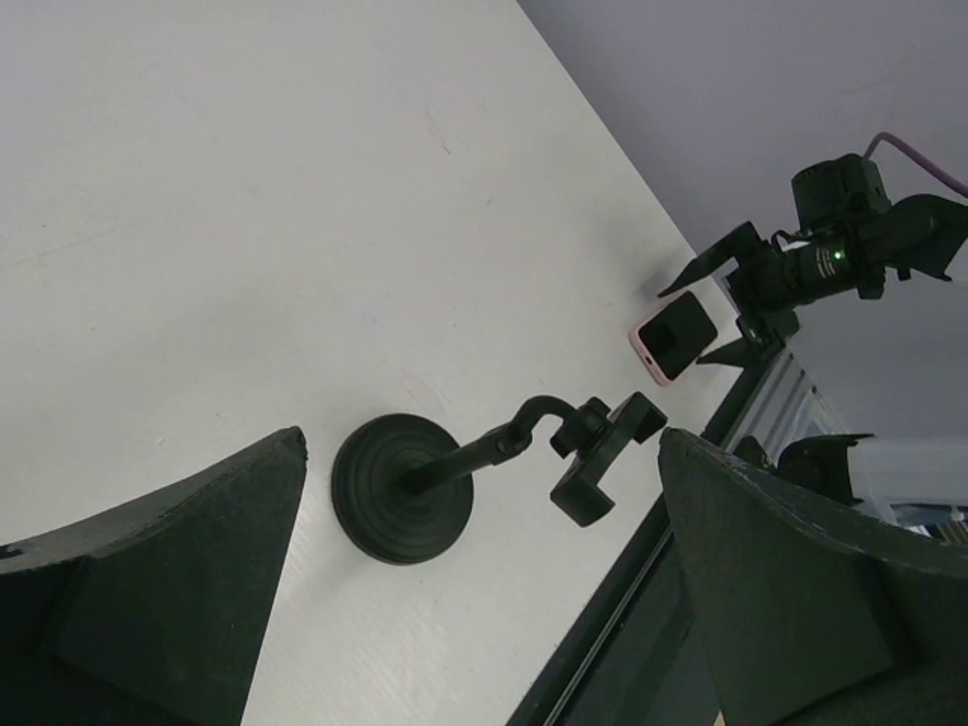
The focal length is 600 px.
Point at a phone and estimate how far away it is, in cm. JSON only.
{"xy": [676, 333], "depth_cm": 69.9}
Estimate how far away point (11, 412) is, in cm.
33.3
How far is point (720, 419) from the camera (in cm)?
70.9
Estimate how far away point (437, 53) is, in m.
0.65
